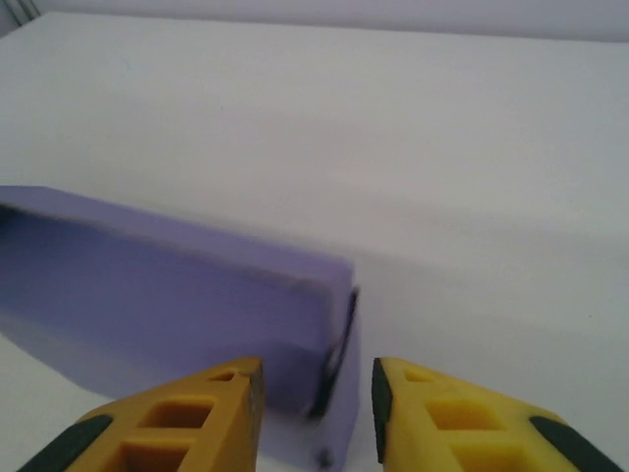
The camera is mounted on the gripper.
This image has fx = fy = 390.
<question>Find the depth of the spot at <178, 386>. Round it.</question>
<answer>Somewhere near 8 centimetres.</answer>
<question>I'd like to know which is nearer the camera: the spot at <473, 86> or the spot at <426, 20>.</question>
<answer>The spot at <473, 86>, I think.</answer>
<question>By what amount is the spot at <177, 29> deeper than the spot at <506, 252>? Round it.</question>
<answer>Something like 28 centimetres.</answer>
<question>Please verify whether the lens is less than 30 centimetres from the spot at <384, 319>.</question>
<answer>yep</answer>
